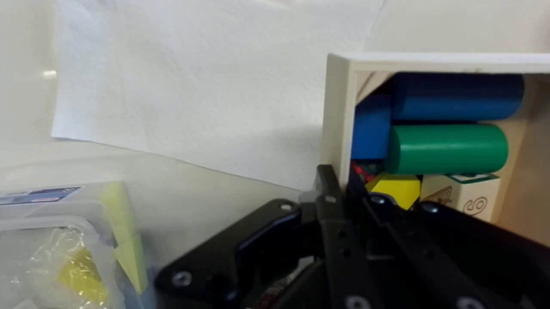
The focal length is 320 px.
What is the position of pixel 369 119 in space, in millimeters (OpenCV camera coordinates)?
(56, -22, 189)

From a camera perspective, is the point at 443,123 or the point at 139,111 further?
the point at 139,111

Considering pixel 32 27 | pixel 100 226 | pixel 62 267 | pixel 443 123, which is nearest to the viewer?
pixel 443 123

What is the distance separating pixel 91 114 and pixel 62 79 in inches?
1.56

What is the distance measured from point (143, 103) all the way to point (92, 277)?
213mm

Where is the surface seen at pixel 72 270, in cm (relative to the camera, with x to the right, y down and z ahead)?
(-23.0, 13.0, 35.7)

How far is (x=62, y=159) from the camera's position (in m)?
0.335

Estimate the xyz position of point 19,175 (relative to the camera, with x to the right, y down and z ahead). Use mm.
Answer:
(-276, 21, 340)

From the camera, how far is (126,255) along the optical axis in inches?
13.62

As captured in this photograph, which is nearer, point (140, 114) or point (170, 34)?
point (170, 34)

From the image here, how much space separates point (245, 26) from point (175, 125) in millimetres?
122

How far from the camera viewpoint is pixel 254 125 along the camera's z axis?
33.2cm

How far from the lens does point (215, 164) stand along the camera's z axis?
0.347 meters

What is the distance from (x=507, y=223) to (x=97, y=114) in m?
0.366

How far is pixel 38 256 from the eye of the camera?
35.5 cm

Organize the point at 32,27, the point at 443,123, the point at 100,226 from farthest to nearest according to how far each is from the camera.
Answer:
1. the point at 100,226
2. the point at 32,27
3. the point at 443,123

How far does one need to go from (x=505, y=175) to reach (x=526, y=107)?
47 mm

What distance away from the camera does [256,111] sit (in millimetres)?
326

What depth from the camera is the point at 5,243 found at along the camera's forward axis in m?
0.348

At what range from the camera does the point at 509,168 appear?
21.4 centimetres

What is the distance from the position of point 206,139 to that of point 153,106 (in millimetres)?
61

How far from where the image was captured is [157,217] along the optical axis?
0.370 meters

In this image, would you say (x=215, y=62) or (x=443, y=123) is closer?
(x=443, y=123)
